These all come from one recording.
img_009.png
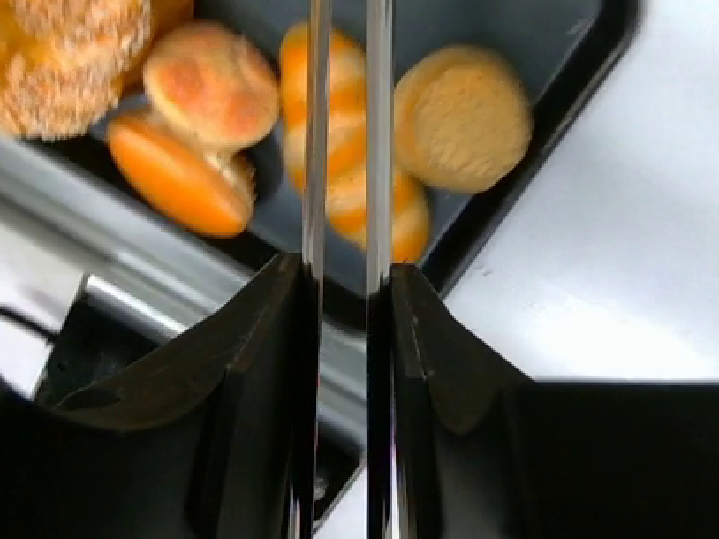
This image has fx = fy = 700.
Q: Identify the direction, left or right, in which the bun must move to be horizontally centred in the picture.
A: right
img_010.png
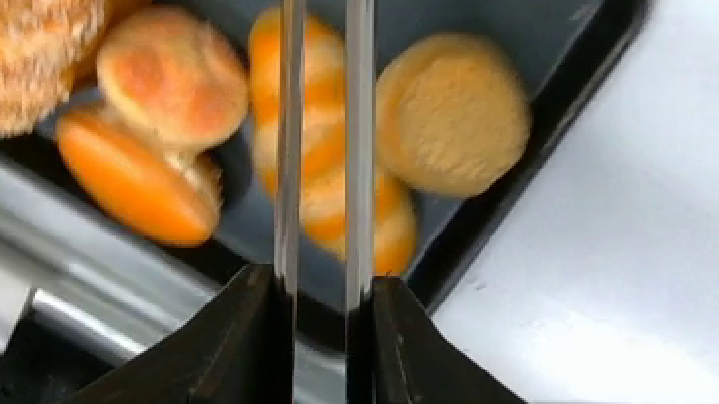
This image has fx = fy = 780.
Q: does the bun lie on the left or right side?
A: left
